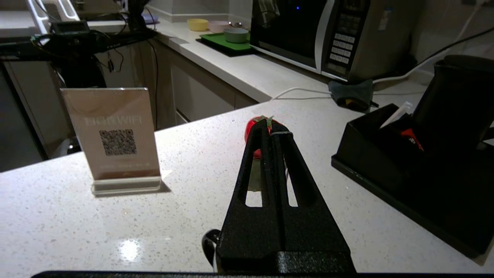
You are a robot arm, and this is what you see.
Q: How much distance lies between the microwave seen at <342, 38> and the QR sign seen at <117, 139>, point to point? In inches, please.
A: 26.4 inches
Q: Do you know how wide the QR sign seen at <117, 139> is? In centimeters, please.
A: 4.5 centimeters
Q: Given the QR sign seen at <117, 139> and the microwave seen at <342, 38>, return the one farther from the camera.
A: the microwave
